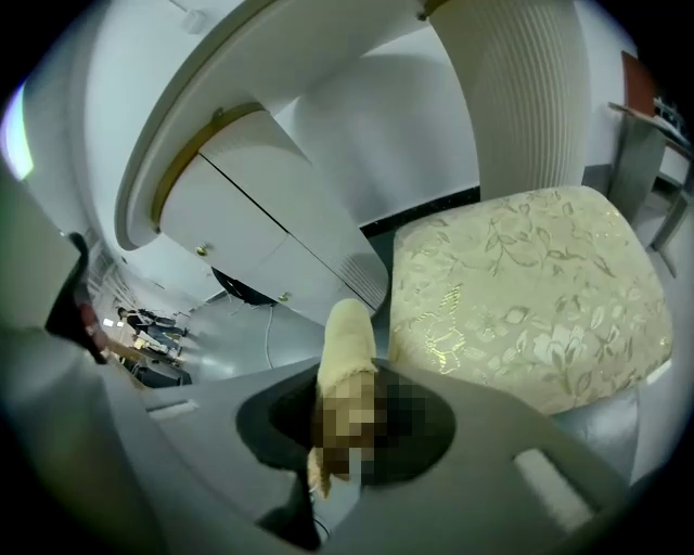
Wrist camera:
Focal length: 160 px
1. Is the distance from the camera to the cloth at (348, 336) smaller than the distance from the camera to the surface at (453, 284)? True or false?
true
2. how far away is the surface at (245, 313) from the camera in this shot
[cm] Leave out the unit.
123.4
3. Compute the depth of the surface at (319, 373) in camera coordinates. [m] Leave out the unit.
0.087
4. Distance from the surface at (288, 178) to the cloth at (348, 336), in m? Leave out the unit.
0.320
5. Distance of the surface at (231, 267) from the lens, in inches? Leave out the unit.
12.1
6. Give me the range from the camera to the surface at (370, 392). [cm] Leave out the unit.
7.5
